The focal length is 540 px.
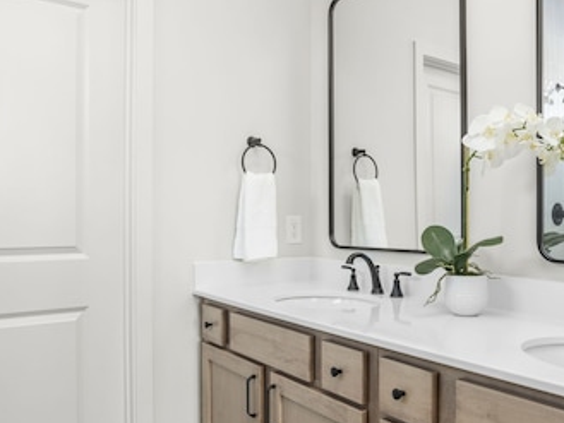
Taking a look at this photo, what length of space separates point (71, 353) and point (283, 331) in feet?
2.76

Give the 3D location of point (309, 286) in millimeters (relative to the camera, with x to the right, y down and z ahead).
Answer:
(117, 307, 2201)

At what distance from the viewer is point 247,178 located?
2168 millimetres

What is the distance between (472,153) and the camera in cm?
161

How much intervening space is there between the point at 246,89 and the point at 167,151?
43 cm

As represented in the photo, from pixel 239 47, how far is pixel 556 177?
1348mm

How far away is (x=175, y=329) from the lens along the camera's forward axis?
2070 millimetres

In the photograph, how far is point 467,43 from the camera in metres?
1.68

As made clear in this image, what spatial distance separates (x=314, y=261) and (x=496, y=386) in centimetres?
142

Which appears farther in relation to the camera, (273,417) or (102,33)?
(102,33)

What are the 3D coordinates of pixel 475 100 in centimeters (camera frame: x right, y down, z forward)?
(61, -35, 165)

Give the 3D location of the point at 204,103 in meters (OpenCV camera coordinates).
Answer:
(-0.29, -0.42, 2.14)

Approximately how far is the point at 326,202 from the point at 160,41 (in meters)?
0.90

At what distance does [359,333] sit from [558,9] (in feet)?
3.35

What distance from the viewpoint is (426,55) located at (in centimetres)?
183

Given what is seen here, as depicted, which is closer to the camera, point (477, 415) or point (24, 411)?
point (477, 415)

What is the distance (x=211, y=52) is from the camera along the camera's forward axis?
2.17 metres

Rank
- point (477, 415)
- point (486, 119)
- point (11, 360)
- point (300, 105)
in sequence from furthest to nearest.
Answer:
point (300, 105), point (11, 360), point (486, 119), point (477, 415)

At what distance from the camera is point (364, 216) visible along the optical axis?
6.89ft

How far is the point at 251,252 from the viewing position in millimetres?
2127

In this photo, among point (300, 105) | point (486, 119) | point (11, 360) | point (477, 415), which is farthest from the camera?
point (300, 105)

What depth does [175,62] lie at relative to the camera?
6.85 feet
